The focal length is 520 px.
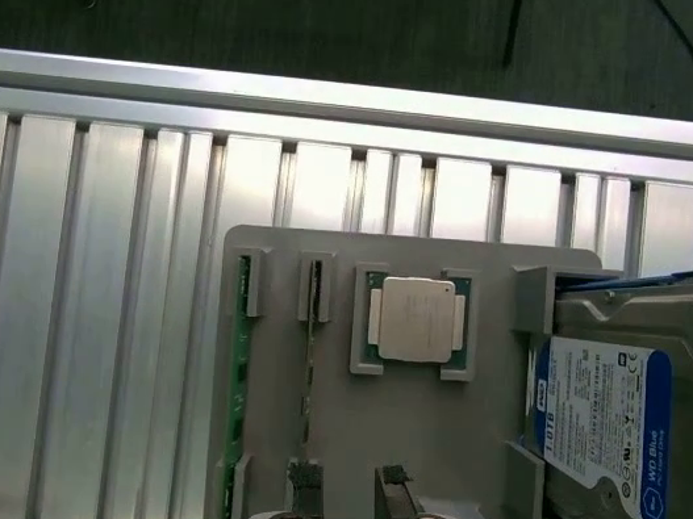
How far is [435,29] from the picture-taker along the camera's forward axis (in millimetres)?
1204

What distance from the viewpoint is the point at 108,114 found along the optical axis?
0.290 metres

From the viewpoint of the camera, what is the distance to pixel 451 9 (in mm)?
1212

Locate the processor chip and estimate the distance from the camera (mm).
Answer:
[417, 317], 268 mm

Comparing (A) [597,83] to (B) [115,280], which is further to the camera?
(A) [597,83]

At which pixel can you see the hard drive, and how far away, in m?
(642,342), 0.181 m

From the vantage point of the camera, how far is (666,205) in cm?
30.1

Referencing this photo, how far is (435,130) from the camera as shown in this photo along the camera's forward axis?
0.307 m

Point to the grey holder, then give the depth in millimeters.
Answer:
(491, 401), 279 millimeters

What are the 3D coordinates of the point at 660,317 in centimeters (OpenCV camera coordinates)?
(10.4, 1.9, 17.4)

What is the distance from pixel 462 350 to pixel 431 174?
0.102m

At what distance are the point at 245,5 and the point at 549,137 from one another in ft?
3.494

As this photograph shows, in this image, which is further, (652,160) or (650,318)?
(652,160)

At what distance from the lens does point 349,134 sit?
0.297m

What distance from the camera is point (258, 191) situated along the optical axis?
29.1 centimetres

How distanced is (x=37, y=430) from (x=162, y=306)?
0.096 meters

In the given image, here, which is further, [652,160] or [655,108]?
[655,108]

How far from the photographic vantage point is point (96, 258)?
0.281 meters

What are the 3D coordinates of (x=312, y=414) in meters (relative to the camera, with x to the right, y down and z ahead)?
(-0.018, 0.083, 0.273)

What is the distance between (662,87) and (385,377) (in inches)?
49.78
